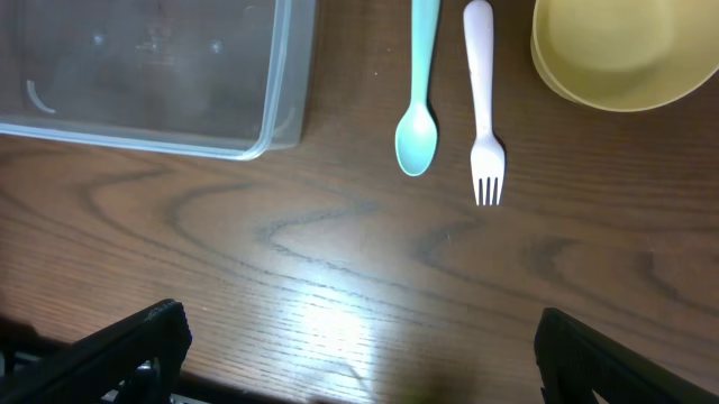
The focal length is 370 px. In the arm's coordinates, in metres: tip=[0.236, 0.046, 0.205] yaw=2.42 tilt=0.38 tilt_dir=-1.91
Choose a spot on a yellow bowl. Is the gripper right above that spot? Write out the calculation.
Yellow bowl: at (625, 52)
Spot straight below the gripper: (395, 221)
Error right in the picture ≈ 0.169 m
Error up in the picture ≈ 0.132 m
Picture right, in the arm's axes = (cos(yaw), sin(yaw)) = (cos(2.42), sin(2.42)) = (-0.751, 0.661)
Picture up, in the arm's axes = (-sin(yaw), cos(yaw)) = (-0.661, -0.751)
Move = error right · picture right + error up · picture up = 0.169 · (-0.751, 0.661) + 0.132 · (-0.661, -0.751) = (-0.214, 0.013) m
Target = tip + move = (0.236, 0.046) + (-0.214, 0.013) = (0.022, 0.059) m
Distance to move = √((-0.214)² + 0.013²) = 0.214 m
Lined up (within 0.02 m)? 0.214 ≥ 0.02, so no
